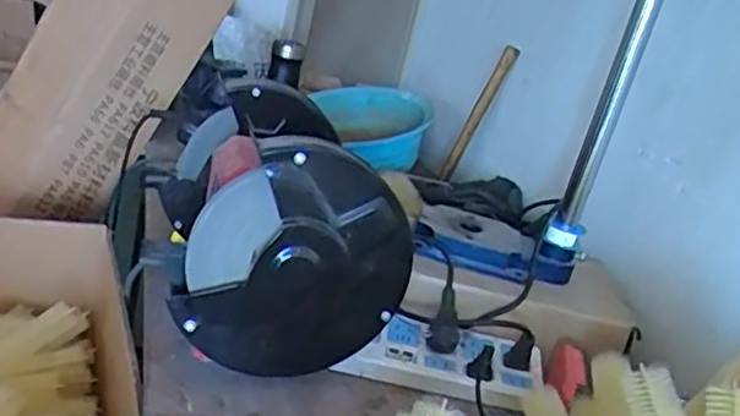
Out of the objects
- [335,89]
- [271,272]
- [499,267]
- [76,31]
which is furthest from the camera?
[335,89]

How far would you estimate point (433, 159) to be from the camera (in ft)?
5.713

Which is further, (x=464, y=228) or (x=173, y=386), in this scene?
(x=464, y=228)

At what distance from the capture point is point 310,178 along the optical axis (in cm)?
67.1

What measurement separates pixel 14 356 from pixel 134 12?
2.164 ft

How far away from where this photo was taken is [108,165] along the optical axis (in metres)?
1.402

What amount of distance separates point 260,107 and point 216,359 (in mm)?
332

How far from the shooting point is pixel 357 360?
2.646 ft

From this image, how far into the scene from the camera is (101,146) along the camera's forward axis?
1.395 m

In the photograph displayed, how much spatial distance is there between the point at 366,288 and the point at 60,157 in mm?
894

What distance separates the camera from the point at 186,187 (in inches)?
36.61

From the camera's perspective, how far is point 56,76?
138.3cm

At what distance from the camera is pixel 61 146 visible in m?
1.395

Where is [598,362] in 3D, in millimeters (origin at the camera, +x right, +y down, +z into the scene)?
(216, 146, 720)

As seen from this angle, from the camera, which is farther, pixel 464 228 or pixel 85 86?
pixel 85 86

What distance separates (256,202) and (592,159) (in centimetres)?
64.0

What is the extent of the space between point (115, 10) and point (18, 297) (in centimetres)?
54.7

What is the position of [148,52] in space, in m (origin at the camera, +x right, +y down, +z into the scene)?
(-0.400, -0.283, 1.378)

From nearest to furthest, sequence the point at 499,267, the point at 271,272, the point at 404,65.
1. the point at 271,272
2. the point at 499,267
3. the point at 404,65

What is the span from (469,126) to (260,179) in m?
0.814

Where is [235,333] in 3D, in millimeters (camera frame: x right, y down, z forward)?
(-124, 116, 707)

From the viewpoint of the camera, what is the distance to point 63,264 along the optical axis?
1092 mm

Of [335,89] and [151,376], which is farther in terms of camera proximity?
[335,89]
